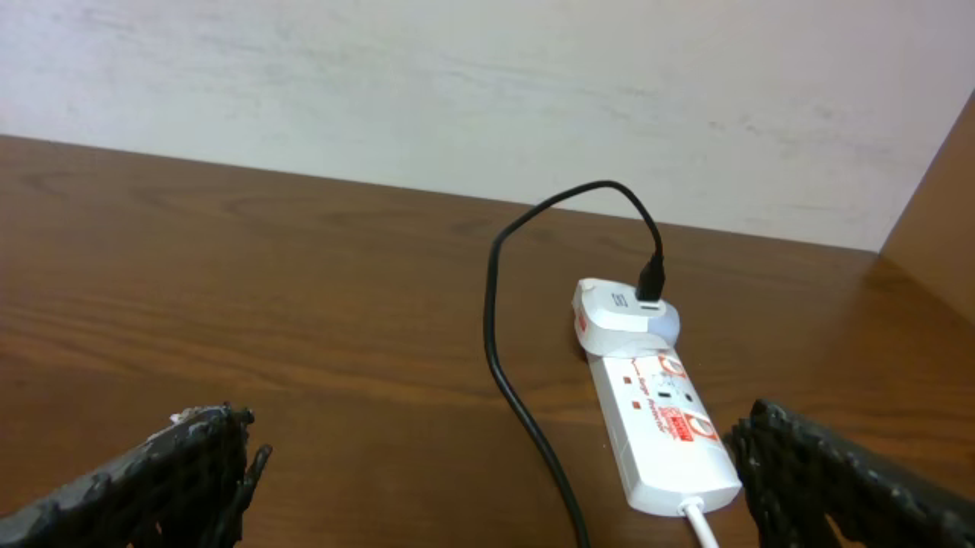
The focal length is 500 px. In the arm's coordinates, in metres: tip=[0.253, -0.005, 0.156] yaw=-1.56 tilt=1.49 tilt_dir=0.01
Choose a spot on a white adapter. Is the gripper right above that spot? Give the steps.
White adapter: at (678, 474)
Going straight down, the gripper lands: below the picture
Error right in the picture ≈ 0.120 m
Error up in the picture ≈ 0.113 m
Picture right, in the arm's axes = (cos(yaw), sin(yaw)) = (cos(-1.56), sin(-1.56)) = (0.011, -1.000)
Picture up, in the arm's axes = (-sin(yaw), cos(yaw)) = (1.000, 0.011)
Move = error right × picture right + error up × picture up = 0.120 × (0.011, -1.000) + 0.113 × (1.000, 0.011) = (0.114, -0.119) m
Target = tip + move = (0.253, -0.005) + (0.114, -0.119) = (0.367, -0.124) m
Length of the move = √(0.114² + (-0.119)²) = 0.165 m
Lined up (within 0.02 m)? 0.165 ≥ 0.02, so no
